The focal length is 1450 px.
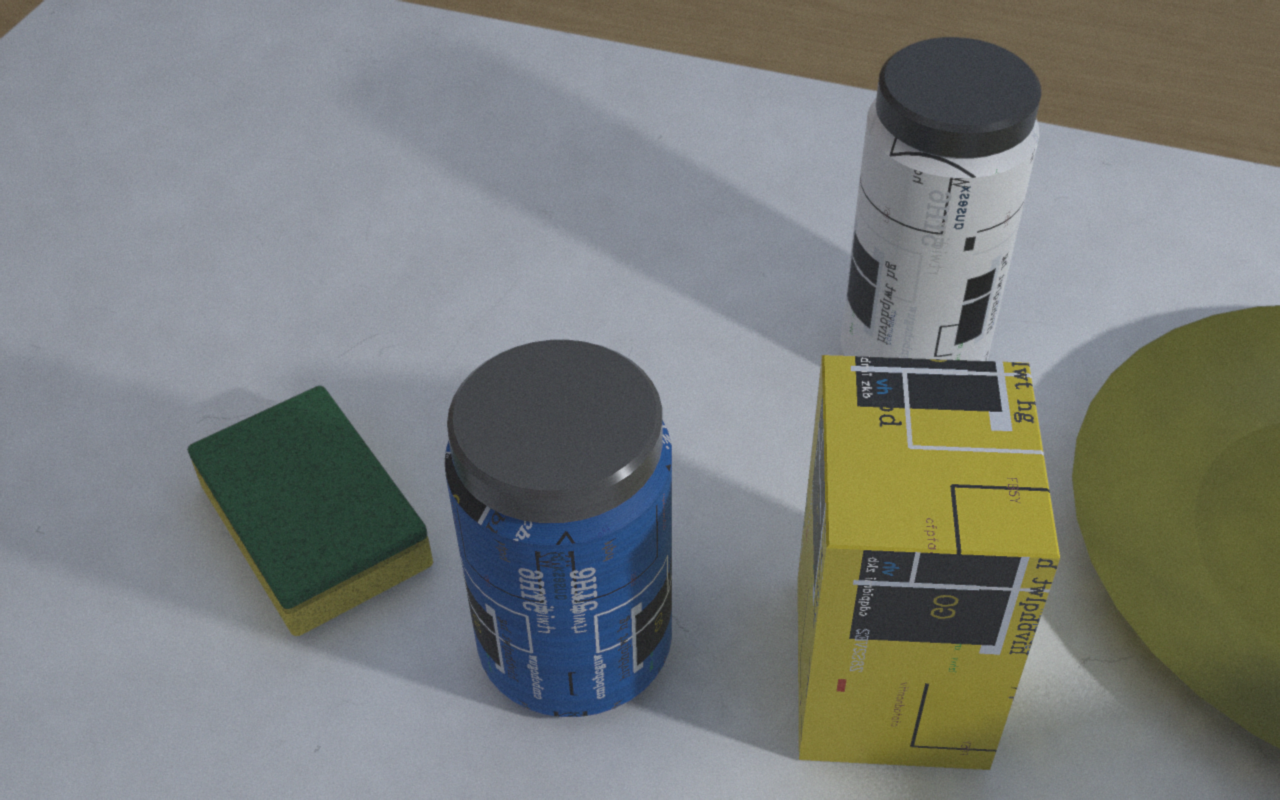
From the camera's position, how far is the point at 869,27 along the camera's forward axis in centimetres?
188.6

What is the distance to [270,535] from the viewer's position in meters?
0.539

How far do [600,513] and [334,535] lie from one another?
0.489ft

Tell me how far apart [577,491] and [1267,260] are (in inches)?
15.94

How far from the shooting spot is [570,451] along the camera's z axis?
431 mm

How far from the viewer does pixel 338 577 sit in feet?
1.730

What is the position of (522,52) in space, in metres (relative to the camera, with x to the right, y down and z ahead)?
(-0.064, -0.190, 0.792)

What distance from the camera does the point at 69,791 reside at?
1.629 ft

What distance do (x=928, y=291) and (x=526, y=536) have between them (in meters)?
0.212

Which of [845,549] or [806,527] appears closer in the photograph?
[845,549]

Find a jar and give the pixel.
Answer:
(939, 200)

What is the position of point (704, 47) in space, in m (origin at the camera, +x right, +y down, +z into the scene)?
(0.083, -0.454, 1.861)

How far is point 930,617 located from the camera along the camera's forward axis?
43.1cm

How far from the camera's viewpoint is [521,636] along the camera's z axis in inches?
18.65

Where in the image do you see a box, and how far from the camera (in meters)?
(920, 559), 0.410 meters

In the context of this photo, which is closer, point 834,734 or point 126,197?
point 834,734

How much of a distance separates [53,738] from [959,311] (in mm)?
372

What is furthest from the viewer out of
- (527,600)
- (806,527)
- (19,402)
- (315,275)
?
(315,275)

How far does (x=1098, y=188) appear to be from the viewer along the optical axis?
2.314ft
